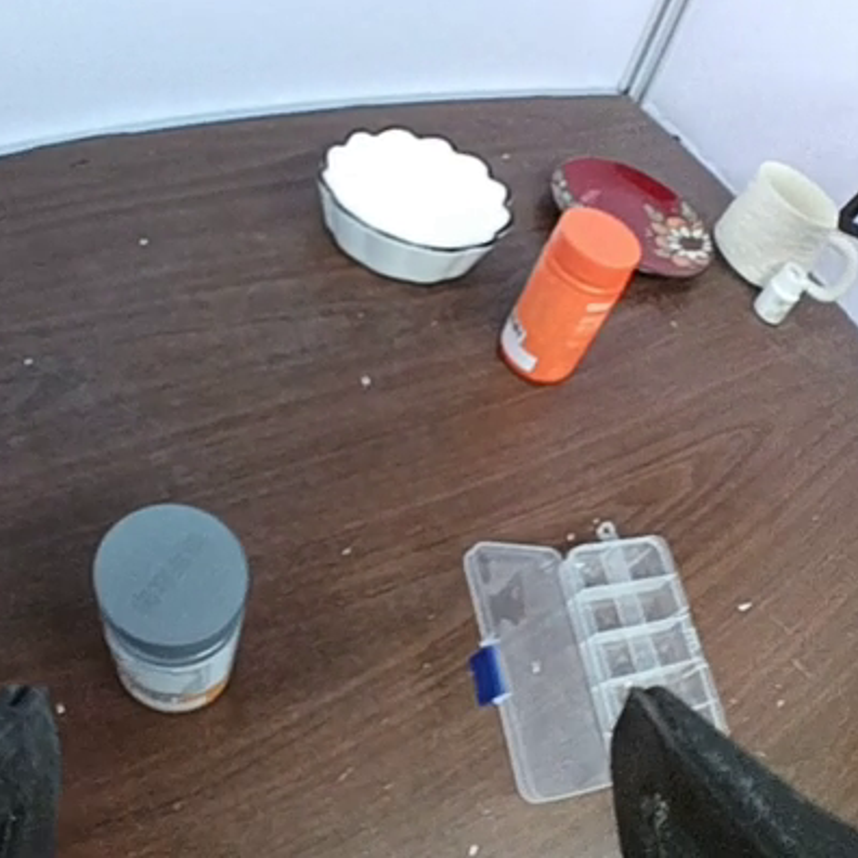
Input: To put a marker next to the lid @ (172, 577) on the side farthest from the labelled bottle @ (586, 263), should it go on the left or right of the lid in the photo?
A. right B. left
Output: B
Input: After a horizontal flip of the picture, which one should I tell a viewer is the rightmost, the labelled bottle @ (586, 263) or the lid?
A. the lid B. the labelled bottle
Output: A
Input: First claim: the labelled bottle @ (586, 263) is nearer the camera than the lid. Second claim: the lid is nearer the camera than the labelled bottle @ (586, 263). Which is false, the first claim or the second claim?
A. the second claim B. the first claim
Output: B
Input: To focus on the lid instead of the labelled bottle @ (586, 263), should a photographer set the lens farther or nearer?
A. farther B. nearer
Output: B
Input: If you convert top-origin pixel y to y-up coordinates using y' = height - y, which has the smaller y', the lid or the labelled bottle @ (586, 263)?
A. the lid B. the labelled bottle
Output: A
